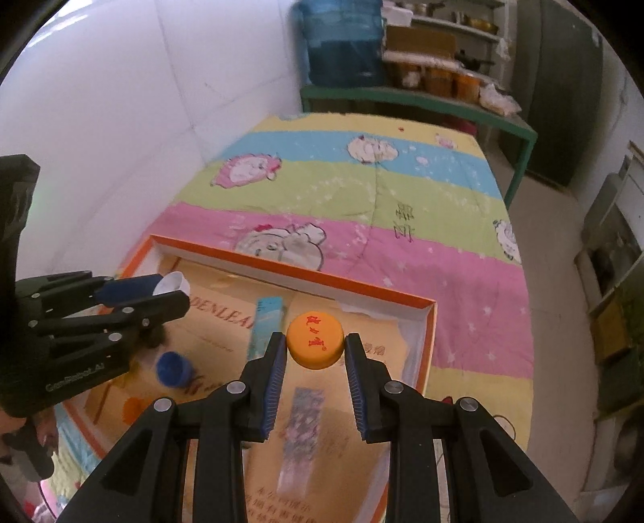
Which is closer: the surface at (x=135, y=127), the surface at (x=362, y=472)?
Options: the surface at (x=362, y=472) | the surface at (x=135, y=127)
the surface at (x=362, y=472)
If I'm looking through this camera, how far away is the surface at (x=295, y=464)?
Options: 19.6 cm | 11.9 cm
11.9 cm
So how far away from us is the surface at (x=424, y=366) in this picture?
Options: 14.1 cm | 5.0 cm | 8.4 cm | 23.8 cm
14.1 cm
